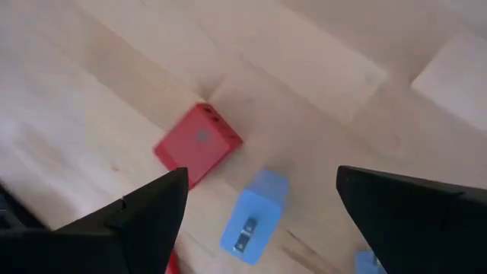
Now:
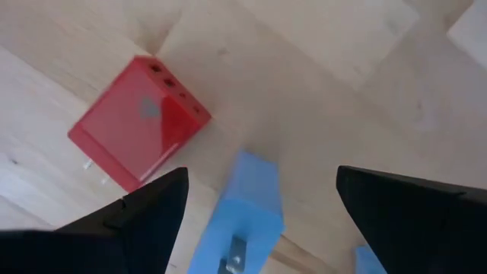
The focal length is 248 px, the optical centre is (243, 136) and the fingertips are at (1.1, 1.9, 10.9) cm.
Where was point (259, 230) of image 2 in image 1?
[266, 216]
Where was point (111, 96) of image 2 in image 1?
[180, 128]
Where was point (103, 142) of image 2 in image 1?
[174, 157]
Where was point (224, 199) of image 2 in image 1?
[244, 194]
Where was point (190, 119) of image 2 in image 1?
[227, 143]
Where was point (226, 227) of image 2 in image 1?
[244, 213]
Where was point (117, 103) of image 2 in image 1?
[184, 131]
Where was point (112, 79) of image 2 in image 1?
[181, 117]
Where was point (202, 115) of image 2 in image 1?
[235, 140]
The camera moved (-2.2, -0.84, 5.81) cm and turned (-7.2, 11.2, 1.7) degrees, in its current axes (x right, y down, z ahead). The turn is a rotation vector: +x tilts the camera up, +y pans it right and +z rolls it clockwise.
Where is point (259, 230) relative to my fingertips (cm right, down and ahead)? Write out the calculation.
In image 1: (266, 216)
Lens distortion: small
Corrected for the turn = (266, 216) rotated by (7.2, -11.2, -1.7) degrees = (219, 183)
Disparity in y = 183 - 230 = -47 px
Pixels from centre = 183 - 136 = 47 px
Depth = (focal length * move down - pixels from centre * move ahead) / disparity = (248 * (-0.84) - 47 * 5.81) / (-47) = (-208.32 - 273.07) / (-47) = -481.39 / (-47) = 10.2 cm
Right of the camera = (x - centre x) * depth / focal length = (259 - 243) * 10.2 / 248 = 0.7 cm
Down from the camera = (y - centre y) * depth / focal length = (230 - 136) * 10.2 / 248 = 3.9 cm
Offset = (right, down, depth) - fingertips = (0.7, 3.9, 10.2) - (1.1, 1.9, 10.9) = (-0.4, 2.0, -0.7) cm
Between the fingers? maybe
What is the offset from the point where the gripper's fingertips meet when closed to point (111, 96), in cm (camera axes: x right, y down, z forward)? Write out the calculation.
In image 1: (180, 128)
Lens distortion: small, but the shift is too small to rely on once the turn is undone
Estimated depth ~ 11.5 cm
Right of the camera = (x - centre x) * depth / focal length = (111 - 243) * 11.5 / 248 = -6.1 cm
Down from the camera = (y - centre y) * depth / focal length = (96 - 136) * 11.5 / 248 = -1.9 cm
Offset = (right, down, depth) - fingertips = (-6.1, -1.9, 11.5) - (1.1, 1.9, 10.9) = (-7.2, -3.8, 0.6) cm
Between the fingers? no
